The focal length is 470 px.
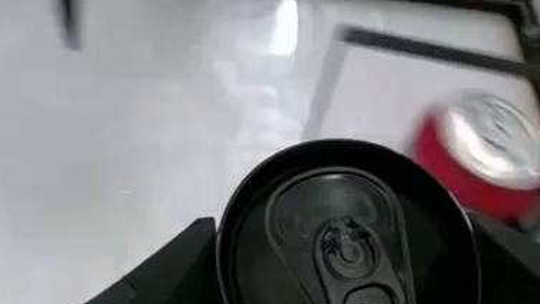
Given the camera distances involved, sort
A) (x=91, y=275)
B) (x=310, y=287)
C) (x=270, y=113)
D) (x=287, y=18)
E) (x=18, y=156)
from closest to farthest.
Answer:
(x=310, y=287), (x=91, y=275), (x=18, y=156), (x=270, y=113), (x=287, y=18)

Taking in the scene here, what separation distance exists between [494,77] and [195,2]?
1.040 ft

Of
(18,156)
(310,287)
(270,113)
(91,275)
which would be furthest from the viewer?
(270,113)

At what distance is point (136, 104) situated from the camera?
1.337 ft

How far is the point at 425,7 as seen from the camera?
51.6cm

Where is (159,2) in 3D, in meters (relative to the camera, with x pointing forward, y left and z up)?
(0.476, 0.109, 0.148)

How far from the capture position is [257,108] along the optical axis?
0.419 meters

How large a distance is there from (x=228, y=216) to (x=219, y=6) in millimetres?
417

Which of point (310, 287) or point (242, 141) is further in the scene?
point (242, 141)

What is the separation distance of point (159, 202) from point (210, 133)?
75mm

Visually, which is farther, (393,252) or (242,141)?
(242,141)

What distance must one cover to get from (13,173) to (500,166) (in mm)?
336

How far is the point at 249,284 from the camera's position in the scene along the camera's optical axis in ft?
0.307

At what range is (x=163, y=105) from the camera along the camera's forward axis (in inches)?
16.14

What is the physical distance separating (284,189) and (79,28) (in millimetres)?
406

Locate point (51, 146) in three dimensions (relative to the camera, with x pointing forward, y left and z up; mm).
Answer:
(378, 172, 4)

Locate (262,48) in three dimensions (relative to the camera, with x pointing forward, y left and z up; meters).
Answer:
(0.459, 0.006, 0.100)

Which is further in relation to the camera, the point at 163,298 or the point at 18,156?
the point at 18,156

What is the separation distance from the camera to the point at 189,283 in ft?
0.269

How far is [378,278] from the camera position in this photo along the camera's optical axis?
0.091 meters

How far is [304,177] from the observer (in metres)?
0.104

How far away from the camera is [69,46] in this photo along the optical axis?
0.433 metres
